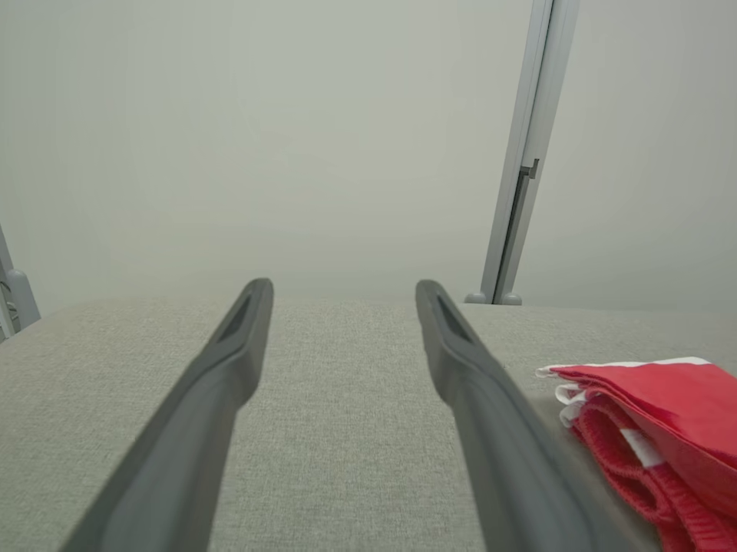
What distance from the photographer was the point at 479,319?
1.410 feet

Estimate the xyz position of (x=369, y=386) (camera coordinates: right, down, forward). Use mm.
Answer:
(1, 90, 309)

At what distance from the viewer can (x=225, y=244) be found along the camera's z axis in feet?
2.43

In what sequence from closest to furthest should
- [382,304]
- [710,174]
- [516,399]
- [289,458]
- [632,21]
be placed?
[516,399] < [289,458] < [382,304] < [632,21] < [710,174]

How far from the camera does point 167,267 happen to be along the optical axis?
76.6cm

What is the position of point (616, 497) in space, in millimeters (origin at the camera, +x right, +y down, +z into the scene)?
(147, 132, 229)

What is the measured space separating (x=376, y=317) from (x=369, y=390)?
12.9 cm

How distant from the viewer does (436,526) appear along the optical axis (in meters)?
0.21

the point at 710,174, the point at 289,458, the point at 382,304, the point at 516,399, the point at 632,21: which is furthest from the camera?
the point at 710,174

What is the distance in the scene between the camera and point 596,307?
2.595 feet

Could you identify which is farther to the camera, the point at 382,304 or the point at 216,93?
the point at 216,93

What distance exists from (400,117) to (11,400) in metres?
0.61

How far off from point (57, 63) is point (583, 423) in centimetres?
88.7

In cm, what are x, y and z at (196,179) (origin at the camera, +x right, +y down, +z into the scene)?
(-32.0, -18.0, 68.6)

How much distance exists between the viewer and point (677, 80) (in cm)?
60.5

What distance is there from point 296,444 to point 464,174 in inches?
22.03

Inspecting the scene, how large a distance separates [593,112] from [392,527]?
2.270 feet

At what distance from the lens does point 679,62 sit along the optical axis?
0.59m

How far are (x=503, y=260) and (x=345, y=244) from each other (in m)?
0.32

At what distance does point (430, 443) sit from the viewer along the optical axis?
0.26 metres

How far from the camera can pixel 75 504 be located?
211mm

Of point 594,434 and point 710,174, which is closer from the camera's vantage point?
point 594,434

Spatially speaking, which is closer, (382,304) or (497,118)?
(382,304)
